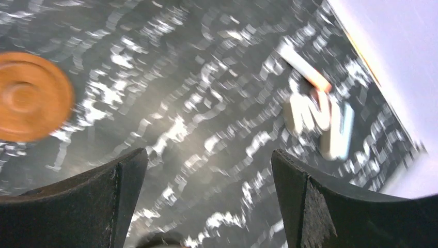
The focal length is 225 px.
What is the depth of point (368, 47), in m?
0.467
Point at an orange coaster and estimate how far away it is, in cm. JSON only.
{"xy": [31, 95], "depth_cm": 27.8}
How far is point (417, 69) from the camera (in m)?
0.431
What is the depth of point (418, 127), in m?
0.509
